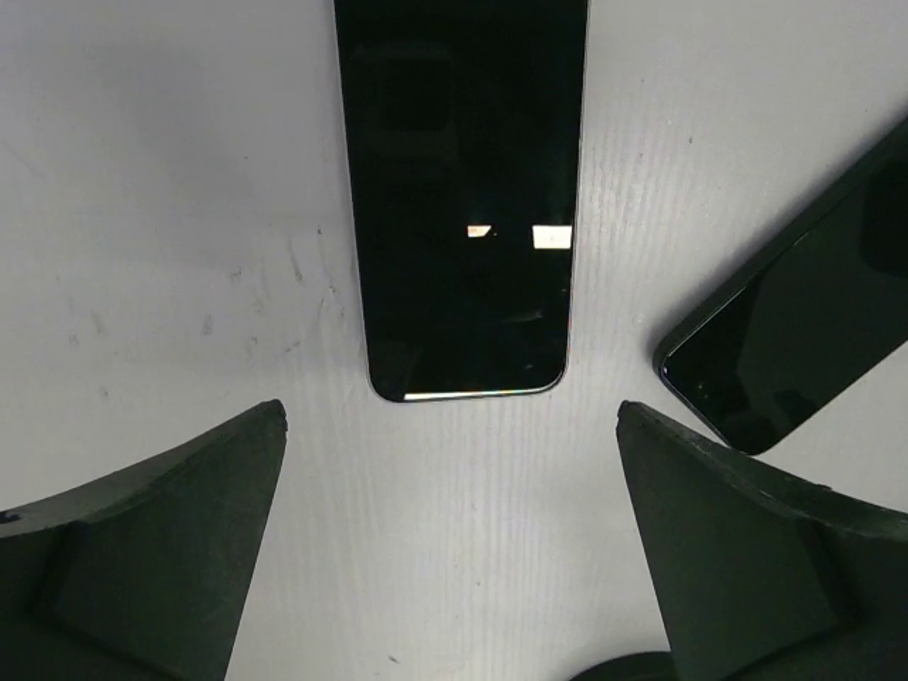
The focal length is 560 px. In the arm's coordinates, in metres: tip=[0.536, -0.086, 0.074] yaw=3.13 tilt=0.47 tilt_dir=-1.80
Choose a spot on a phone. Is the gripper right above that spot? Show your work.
Phone: at (464, 91)
Spot straight below the gripper: (437, 344)
Error right in the image ≈ 0.009 m
Error up in the image ≈ 0.079 m
Image right, in the arm's axes = (cos(yaw), sin(yaw)) = (cos(3.13), sin(3.13)) = (-1.000, 0.012)
Image up, in the arm's axes = (-sin(yaw), cos(yaw)) = (-0.012, -1.000)
Move = error right × image right + error up × image up = 0.009 × (-1.000, 0.012) + 0.079 × (-0.012, -1.000) = (-0.010, -0.079) m
Target = tip + move = (0.536, -0.086) + (-0.010, -0.079) = (0.526, -0.165) m
Length of the move = √((-0.010)² + (-0.079)²) = 0.080 m
Lined up (within 0.02 m)? 0.080 ≥ 0.02, so no
